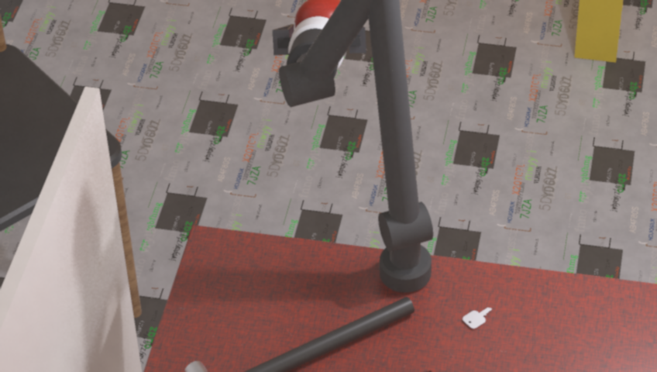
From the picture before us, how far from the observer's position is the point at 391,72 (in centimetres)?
245.9

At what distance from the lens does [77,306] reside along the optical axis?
263.9cm

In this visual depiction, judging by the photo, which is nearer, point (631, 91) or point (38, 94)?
point (38, 94)

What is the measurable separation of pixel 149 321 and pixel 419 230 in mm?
1363

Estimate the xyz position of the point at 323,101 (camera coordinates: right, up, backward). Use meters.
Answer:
(-0.011, 0.190, -4.286)

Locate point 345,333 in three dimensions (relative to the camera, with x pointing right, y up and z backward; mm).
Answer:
(24, -199, -2580)

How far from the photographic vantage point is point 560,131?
4.20m

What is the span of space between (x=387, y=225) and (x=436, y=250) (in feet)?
4.55

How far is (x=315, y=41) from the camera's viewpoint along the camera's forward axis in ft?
8.12

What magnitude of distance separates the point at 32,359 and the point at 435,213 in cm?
169.0

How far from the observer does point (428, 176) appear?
4.11 metres

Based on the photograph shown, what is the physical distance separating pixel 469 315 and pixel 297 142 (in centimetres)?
161.6

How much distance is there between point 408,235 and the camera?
2.59 m

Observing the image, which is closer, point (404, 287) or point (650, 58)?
point (404, 287)

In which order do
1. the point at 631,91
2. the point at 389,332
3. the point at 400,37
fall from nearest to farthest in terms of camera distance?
the point at 400,37 < the point at 389,332 < the point at 631,91

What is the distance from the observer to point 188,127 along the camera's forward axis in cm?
423.7

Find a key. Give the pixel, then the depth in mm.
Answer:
[476,318], 2618 mm

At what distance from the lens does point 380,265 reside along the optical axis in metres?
2.66
